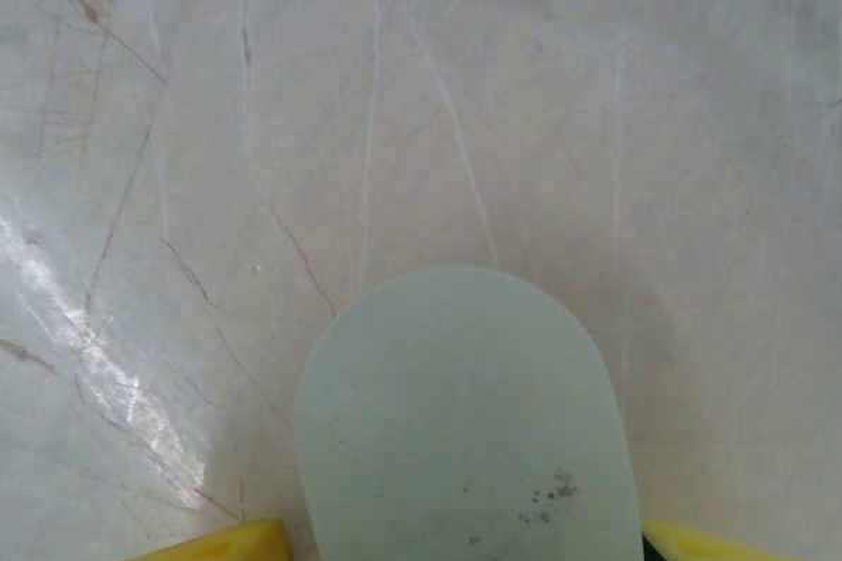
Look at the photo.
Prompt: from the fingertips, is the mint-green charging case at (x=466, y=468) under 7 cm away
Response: Yes.

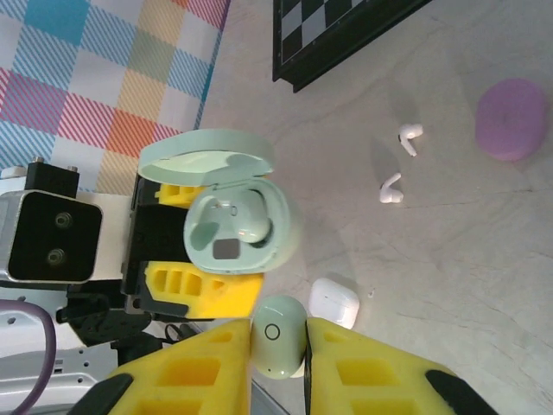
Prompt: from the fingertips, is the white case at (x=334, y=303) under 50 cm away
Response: Yes.

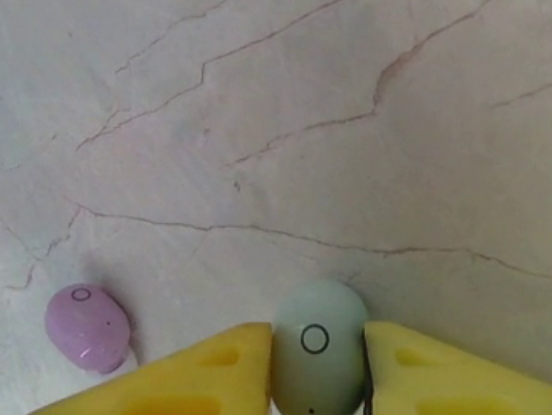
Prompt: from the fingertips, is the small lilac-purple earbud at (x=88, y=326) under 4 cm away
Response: No.

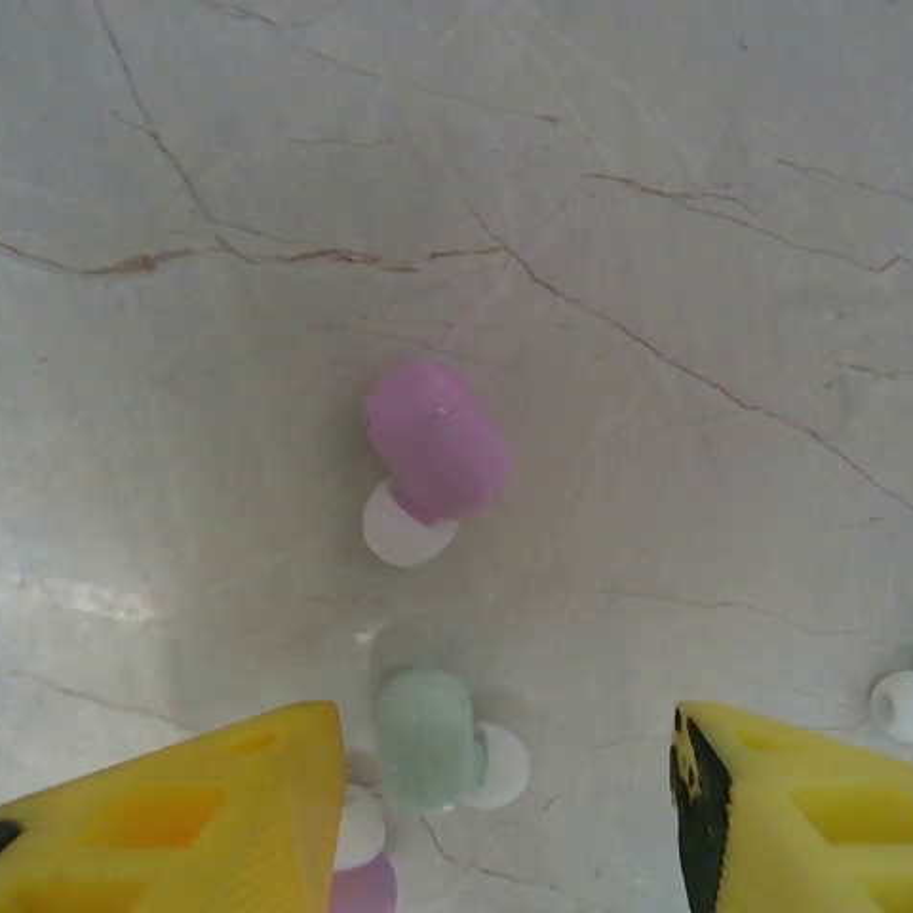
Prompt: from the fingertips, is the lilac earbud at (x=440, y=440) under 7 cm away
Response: Yes.

